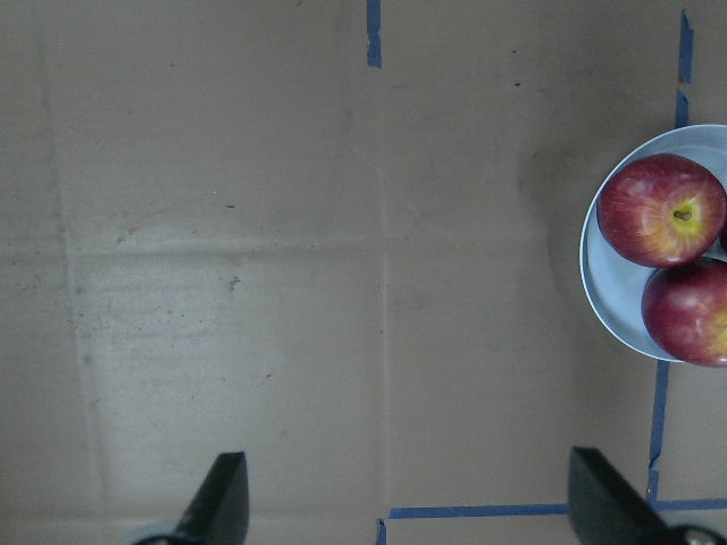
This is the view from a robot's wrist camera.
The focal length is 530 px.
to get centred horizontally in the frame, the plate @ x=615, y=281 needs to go left.
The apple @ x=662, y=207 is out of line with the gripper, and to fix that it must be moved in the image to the left.
